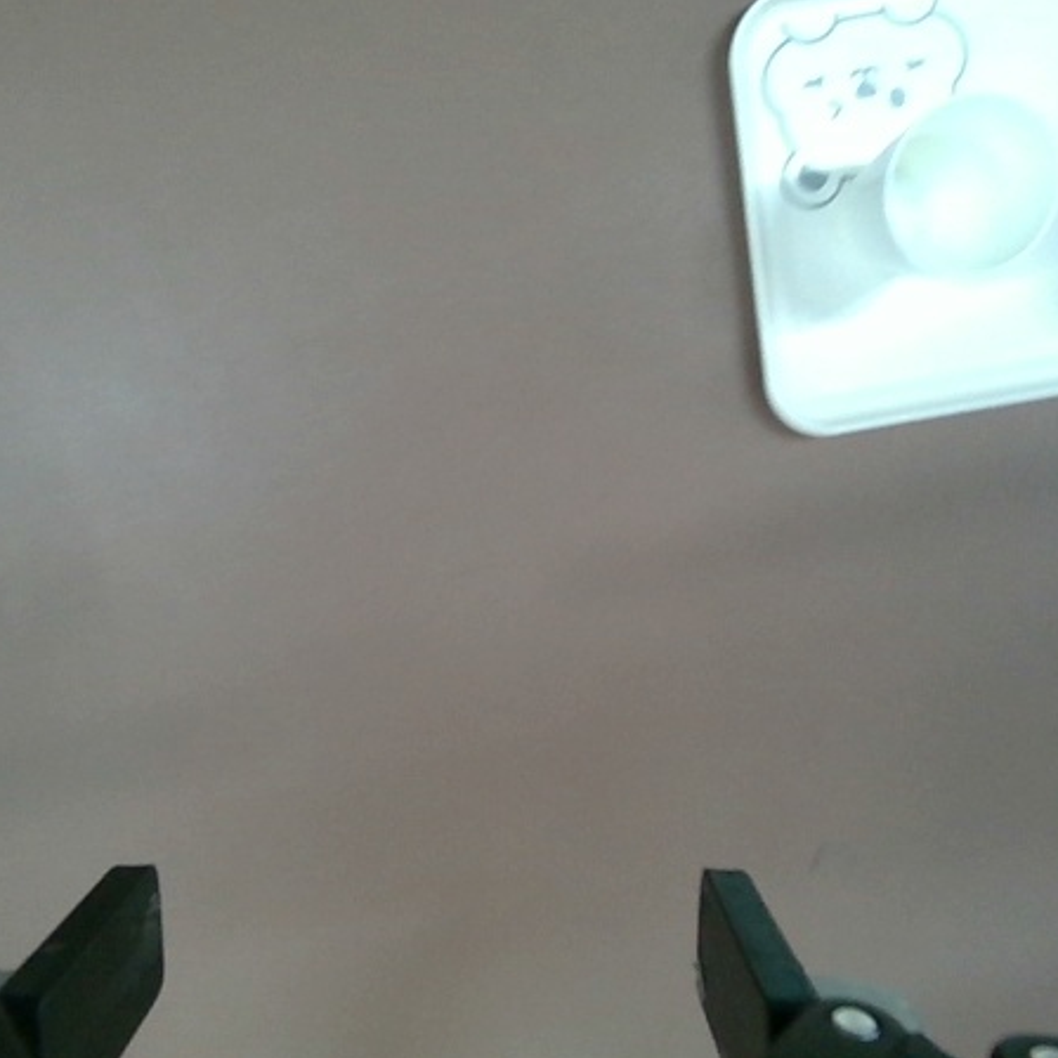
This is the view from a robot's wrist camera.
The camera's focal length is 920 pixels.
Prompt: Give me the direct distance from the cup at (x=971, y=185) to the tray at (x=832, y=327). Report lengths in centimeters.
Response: approx. 10 cm

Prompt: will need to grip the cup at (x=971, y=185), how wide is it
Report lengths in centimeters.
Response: approx. 9 cm

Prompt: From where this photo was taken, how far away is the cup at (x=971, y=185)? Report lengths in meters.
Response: approx. 0.47 m

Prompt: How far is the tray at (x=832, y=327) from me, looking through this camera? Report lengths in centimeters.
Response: approx. 48 cm

